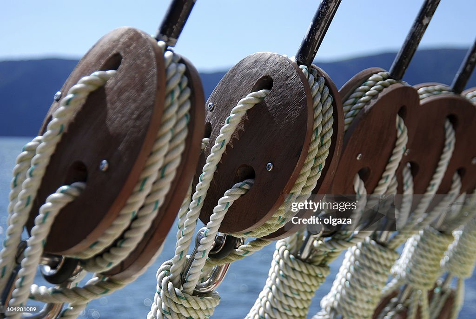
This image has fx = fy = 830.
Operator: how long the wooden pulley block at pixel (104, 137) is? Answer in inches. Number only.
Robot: 7.5
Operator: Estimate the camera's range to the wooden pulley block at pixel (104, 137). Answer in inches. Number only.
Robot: 26.3
